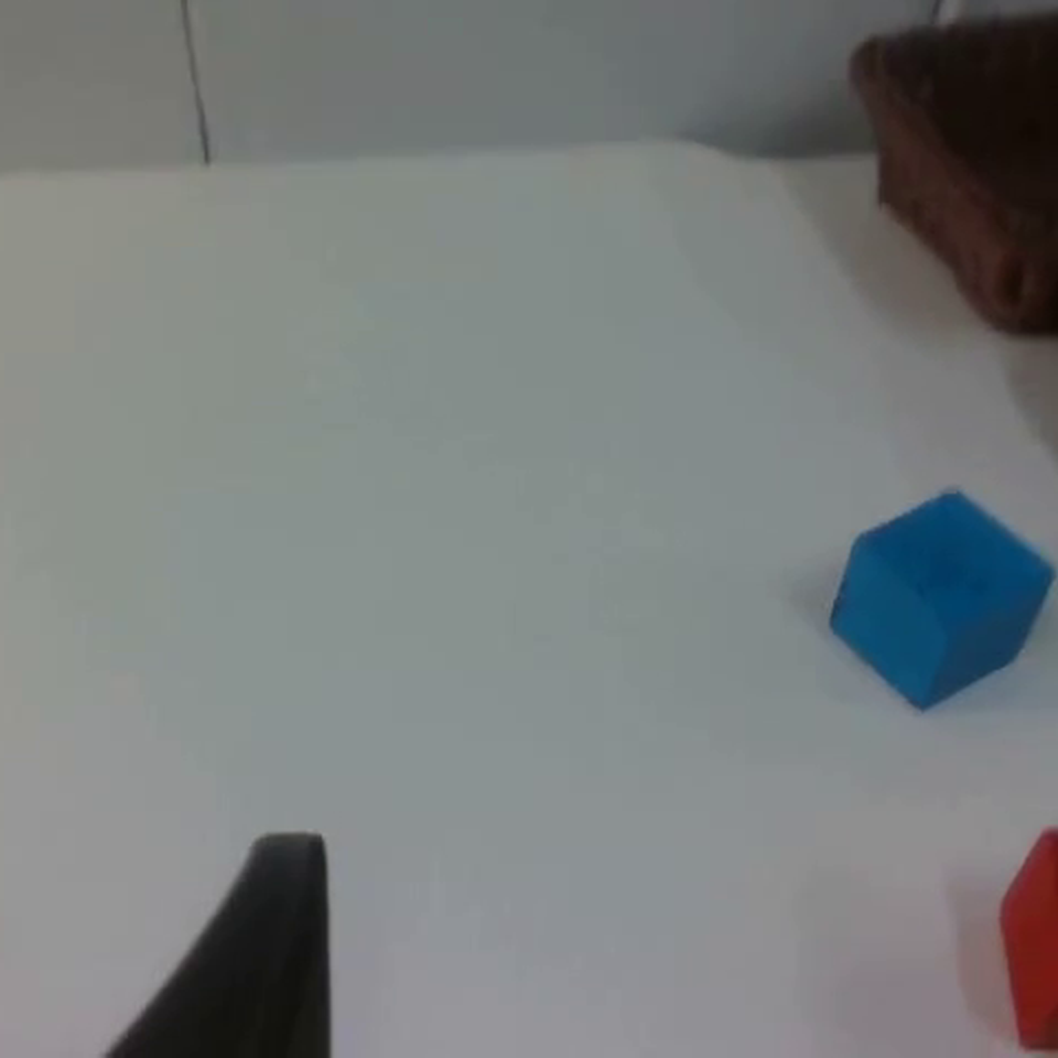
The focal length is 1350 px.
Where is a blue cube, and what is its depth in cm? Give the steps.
Location: (942, 598)
Edges: (870, 667), (1002, 525)
Apparent size = sqrt((1002 - 870)^2 + (667 - 525)^2) = 194 px
Actual size: about 6.9 cm
Depth = focal length * actual size / apparent size = 1350 * 6.9 / 194 = 48.0 cm
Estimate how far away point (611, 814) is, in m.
0.481
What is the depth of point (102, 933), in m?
0.458
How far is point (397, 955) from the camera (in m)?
0.448
